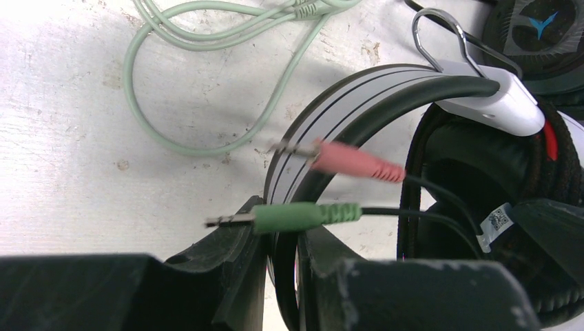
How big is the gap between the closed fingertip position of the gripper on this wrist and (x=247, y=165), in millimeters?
68

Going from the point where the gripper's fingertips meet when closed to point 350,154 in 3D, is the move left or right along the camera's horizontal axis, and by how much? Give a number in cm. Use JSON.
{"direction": "right", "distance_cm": 2.3}

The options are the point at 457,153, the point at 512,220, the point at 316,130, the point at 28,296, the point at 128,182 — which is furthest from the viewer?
the point at 128,182

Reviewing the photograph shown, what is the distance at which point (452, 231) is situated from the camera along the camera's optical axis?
171mm

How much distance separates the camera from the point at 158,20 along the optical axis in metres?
0.15

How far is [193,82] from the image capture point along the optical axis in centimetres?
17.3

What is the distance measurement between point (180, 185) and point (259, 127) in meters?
0.07

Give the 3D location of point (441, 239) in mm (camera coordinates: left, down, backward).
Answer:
(-92, 43, -179)

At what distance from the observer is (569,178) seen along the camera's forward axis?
4.90 inches

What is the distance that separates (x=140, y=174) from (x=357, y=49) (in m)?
0.17

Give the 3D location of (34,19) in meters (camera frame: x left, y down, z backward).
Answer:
(0.115, -0.067, -0.133)

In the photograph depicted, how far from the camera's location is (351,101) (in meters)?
0.11

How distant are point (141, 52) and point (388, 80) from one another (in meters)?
0.13

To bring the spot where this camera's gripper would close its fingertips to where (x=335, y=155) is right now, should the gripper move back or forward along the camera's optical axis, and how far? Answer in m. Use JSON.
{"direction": "back", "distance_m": 0.060}

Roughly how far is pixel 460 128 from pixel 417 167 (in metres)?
0.03

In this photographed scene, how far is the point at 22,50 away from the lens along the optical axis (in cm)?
13.5

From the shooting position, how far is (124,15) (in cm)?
14.7

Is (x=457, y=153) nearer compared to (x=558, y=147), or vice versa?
(x=558, y=147)

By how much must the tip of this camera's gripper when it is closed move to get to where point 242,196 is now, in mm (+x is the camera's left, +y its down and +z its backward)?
(30, 3, -67)

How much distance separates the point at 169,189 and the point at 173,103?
0.180 feet

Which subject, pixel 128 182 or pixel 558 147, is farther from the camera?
pixel 128 182

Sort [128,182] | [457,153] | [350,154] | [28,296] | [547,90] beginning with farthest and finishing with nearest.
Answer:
1. [547,90]
2. [128,182]
3. [457,153]
4. [350,154]
5. [28,296]

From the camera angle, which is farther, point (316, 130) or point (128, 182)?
point (128, 182)

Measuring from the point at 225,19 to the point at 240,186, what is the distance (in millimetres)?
107

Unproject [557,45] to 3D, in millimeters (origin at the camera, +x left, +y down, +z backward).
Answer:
(-193, -89, -212)

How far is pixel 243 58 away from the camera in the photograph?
181 mm

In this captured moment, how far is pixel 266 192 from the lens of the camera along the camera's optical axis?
131mm
